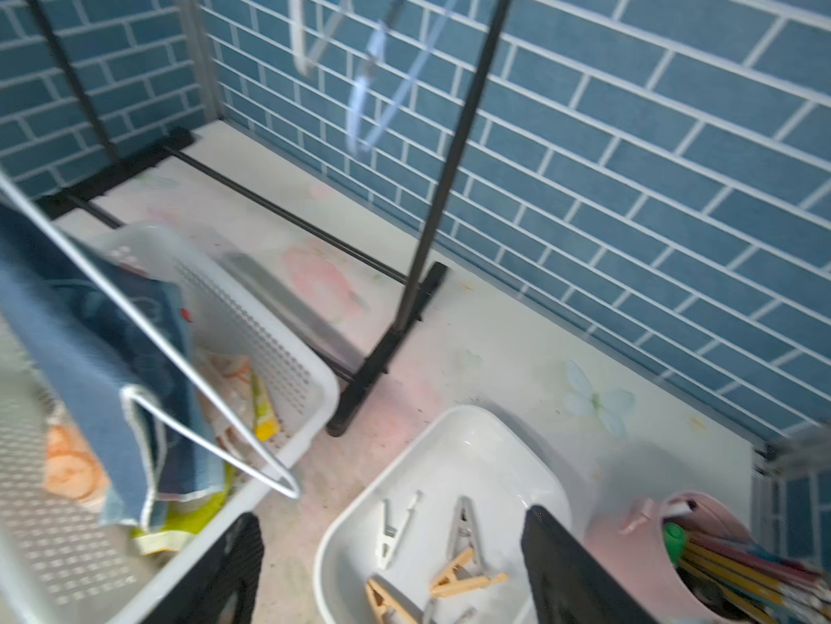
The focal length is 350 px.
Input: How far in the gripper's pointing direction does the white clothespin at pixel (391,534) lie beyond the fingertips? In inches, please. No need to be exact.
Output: 7 inches along the approach axis.
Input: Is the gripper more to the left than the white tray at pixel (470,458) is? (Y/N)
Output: Y
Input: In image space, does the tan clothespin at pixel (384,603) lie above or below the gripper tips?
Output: The tan clothespin at pixel (384,603) appears below the gripper tips in the image.
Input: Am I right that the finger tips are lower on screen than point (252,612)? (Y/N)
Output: N.
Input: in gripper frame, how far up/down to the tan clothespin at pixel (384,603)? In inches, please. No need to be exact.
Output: Go 11 inches down.
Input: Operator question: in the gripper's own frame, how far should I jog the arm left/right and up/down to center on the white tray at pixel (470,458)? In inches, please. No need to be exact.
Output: You'd move 4 inches right and 10 inches down.
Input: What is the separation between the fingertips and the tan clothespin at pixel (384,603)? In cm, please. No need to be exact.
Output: About 32 centimeters straight-line.
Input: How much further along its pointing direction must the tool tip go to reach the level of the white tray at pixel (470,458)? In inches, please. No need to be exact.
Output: About 10 inches.
